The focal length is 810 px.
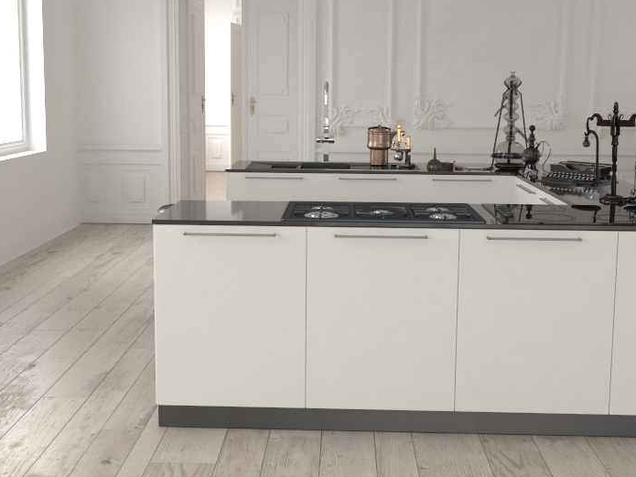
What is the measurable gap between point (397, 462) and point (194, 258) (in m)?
1.13

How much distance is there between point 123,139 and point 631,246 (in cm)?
604

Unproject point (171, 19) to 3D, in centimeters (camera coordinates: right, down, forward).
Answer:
(-147, -219, 797)

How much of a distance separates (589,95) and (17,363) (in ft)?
19.8

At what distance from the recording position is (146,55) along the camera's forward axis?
8.07 meters

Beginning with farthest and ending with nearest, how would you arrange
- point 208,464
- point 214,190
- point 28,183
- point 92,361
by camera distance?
1. point 214,190
2. point 28,183
3. point 92,361
4. point 208,464

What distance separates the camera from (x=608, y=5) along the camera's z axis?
7.82m

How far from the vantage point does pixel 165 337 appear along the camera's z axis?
11.1ft

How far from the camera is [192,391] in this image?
343cm

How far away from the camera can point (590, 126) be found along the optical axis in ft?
26.2

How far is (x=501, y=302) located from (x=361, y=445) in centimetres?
81

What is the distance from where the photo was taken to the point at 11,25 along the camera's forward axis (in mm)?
7080

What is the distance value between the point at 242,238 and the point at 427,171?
2255 mm

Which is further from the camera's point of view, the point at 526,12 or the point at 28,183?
the point at 526,12

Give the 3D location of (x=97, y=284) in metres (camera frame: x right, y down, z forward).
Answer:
(-1.59, 0.33, 5.88)

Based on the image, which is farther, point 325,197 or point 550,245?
point 325,197

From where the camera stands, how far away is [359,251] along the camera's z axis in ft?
10.8

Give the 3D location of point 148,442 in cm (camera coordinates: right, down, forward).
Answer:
(-68, 82, 333)

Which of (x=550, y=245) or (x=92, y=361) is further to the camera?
(x=92, y=361)

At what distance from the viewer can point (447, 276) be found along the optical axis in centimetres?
330

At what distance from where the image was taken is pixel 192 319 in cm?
337

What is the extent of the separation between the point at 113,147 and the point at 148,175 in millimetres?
446

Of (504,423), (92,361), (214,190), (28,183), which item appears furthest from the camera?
(214,190)
